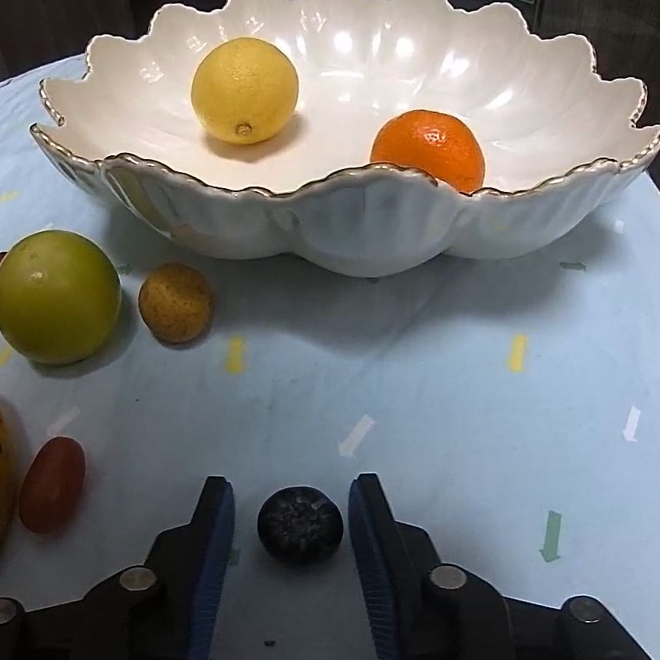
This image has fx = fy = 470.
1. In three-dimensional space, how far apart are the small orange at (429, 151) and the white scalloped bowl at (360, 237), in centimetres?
6.4 cm
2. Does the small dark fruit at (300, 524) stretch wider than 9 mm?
Yes
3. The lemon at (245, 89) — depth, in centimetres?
It's roughly 18.4 cm from the lens.
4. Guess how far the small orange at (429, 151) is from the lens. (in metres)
About 0.149 m from the camera.
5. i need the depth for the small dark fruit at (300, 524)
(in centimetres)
It's 11.1 cm away.
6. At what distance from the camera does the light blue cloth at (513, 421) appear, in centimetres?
Close to 13.3 cm.
